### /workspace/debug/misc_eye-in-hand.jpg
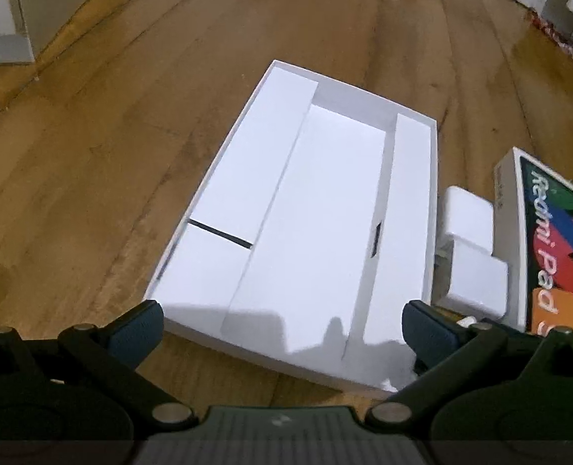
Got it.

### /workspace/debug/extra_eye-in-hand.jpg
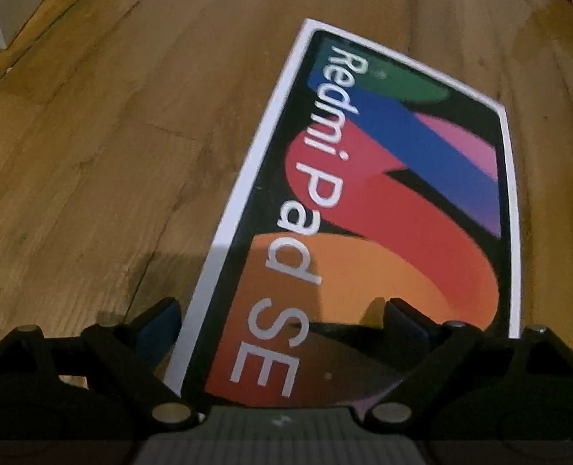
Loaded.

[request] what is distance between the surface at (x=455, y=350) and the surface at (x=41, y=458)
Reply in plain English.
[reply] 9 cm
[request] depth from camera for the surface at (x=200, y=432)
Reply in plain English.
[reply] Depth: 6 cm.
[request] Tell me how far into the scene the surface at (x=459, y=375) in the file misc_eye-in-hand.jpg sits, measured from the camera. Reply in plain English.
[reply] I'd say 7 cm.
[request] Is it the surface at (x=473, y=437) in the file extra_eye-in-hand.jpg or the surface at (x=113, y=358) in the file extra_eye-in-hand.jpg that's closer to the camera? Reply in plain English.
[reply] The surface at (x=473, y=437) in the file extra_eye-in-hand.jpg is the nearer one.
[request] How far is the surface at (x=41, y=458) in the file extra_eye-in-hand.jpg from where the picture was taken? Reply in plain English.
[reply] That's 4 cm.
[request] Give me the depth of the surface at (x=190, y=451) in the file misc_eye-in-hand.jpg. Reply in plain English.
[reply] Its depth is about 5 cm.
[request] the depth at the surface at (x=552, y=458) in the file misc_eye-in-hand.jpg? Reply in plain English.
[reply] 4 cm, roughly.
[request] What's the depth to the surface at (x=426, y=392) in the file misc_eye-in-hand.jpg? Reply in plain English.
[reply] 7 cm, roughly.
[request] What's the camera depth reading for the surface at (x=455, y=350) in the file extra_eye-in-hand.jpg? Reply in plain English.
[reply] Approximately 9 cm.
